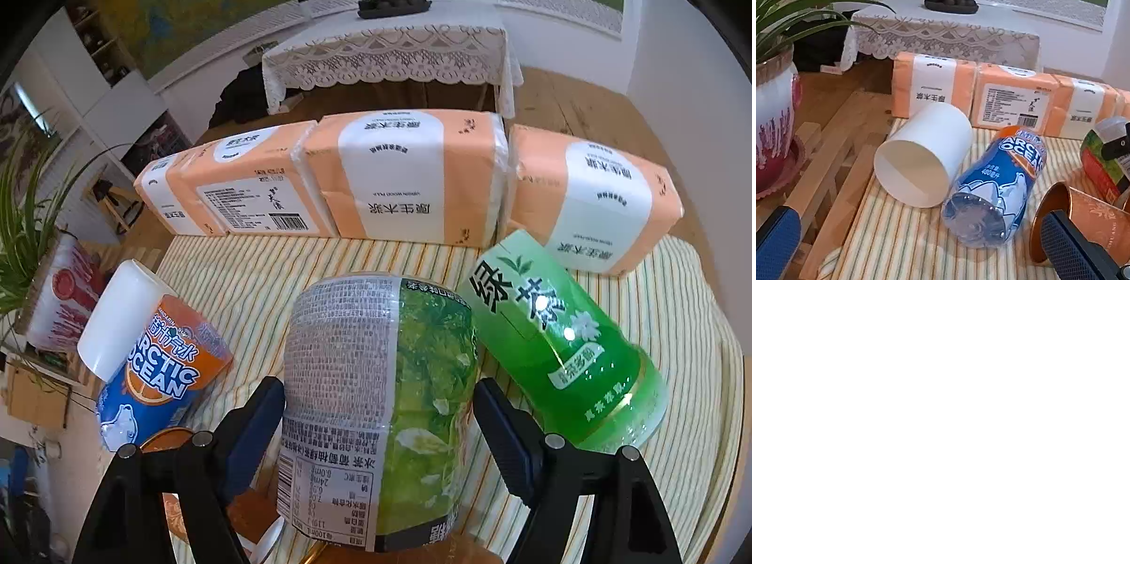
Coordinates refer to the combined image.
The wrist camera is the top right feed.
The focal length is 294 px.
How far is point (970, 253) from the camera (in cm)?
23.2
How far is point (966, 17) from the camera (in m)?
1.11
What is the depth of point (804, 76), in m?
1.29
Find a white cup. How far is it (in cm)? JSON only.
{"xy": [925, 155], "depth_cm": 24.3}
